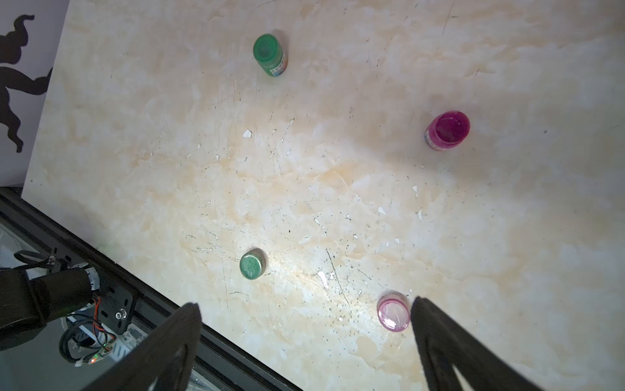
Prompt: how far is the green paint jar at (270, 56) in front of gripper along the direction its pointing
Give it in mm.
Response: 237 millimetres

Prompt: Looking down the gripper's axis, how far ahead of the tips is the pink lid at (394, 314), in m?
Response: 0.096 metres

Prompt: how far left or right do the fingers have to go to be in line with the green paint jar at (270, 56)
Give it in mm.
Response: 44 millimetres left

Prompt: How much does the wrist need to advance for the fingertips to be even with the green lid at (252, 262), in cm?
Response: 15.3 centimetres

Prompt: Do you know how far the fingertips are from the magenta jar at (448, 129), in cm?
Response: 21.3 centimetres

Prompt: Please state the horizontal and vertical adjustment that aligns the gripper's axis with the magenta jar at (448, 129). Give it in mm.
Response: 140 millimetres right, then 40 millimetres up

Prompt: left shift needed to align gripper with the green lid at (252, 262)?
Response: Yes

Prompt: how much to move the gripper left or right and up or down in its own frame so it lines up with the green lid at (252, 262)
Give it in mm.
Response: 70 millimetres left, then 121 millimetres down

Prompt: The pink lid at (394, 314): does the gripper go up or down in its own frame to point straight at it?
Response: Down

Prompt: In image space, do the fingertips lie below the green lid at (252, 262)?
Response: Yes

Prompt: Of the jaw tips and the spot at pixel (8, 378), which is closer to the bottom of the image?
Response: The spot at pixel (8, 378)

